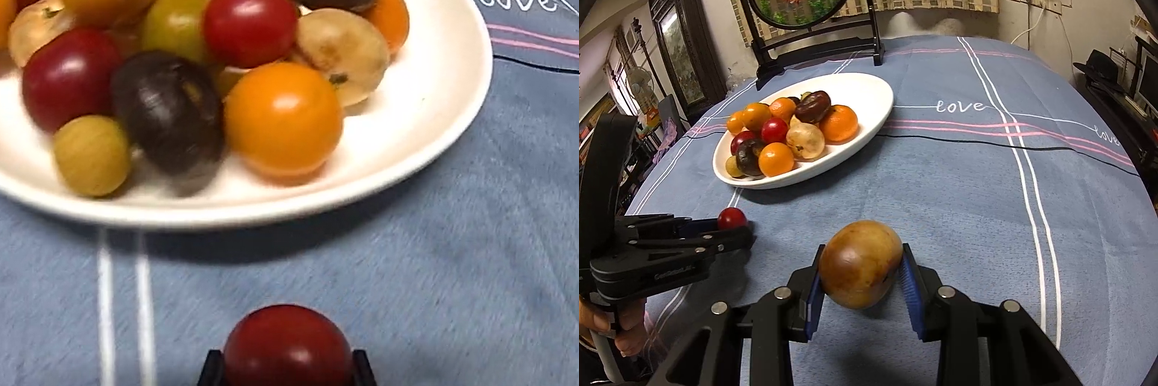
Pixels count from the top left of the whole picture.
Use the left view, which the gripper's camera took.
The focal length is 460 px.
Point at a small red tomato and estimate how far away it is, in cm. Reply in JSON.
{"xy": [289, 358], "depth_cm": 10.3}
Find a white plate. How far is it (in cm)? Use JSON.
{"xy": [443, 122], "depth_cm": 15.0}
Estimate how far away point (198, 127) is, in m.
0.130
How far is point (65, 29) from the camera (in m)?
0.152
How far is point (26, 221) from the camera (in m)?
0.146
